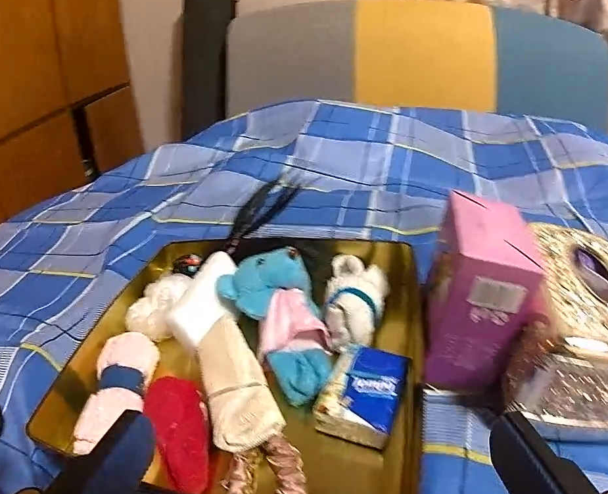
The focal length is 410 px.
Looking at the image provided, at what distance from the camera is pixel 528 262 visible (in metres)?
0.228

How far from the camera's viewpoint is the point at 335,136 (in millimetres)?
785

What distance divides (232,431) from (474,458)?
6.61 inches

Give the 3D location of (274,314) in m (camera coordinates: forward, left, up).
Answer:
(0.324, 0.024, -0.054)

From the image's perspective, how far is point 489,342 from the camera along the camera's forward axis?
10.06 inches

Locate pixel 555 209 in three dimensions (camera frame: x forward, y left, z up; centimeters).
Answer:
(60.7, -43.4, 7.7)

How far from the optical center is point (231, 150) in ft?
2.860

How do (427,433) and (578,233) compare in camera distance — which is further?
(578,233)

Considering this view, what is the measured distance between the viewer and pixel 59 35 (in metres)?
0.987

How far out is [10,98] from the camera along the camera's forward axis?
849 mm

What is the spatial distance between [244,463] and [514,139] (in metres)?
0.879

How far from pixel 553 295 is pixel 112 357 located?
34.9 centimetres

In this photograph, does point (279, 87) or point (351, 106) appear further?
point (279, 87)

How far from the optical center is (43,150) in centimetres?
101.7

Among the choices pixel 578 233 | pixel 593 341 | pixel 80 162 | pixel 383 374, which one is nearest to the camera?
pixel 593 341

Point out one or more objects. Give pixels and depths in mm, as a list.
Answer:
- glittery tissue box [594,339]: 198 mm
- teal plush bear [269,281]: 343 mm
- gold tray [415,359]: 277 mm
- rolled pink towel [108,392]: 275 mm
- purple box [476,306]: 244 mm
- blue tissue pack [367,392]: 267 mm

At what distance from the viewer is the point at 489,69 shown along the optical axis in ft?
3.096

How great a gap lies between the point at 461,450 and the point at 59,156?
4.276ft
